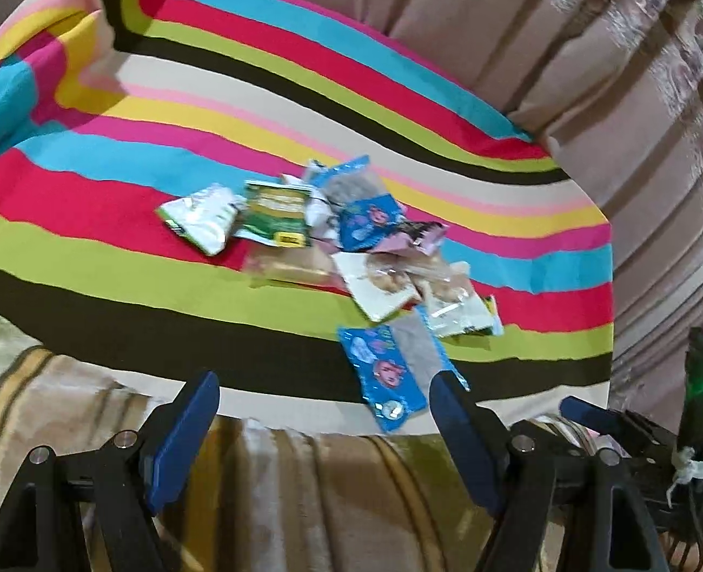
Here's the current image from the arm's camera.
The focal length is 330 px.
I'm wondering how far the spot at 215,214 is from the spot at 485,106. Measure in cm.
Answer: About 60.5 cm.
What is the true 3D distance from the spot at 468,377 to the spot at 464,427? Measure in cm.
Answer: I get 20.1 cm.
From the camera's viewpoint, is the spot at 464,427 closer in than the spot at 135,29?
Answer: Yes
How far does the spot at 365,46 sit from the spot at 135,29? Measure in cm.
Answer: Close to 37.3 cm.
Which is further into the scene, the spot at 468,377 or the spot at 215,214?
Answer: That would be the spot at 468,377.
